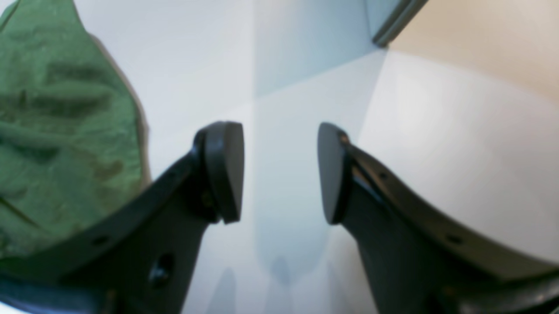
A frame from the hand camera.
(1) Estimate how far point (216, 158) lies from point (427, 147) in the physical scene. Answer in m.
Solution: ~0.281 metres
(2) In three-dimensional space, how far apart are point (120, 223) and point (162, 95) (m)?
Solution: That's roughly 0.208 metres.
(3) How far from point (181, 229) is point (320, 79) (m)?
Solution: About 0.244 metres.
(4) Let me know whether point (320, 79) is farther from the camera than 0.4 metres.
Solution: no
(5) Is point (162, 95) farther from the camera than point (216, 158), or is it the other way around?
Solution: Point (162, 95), by depth.
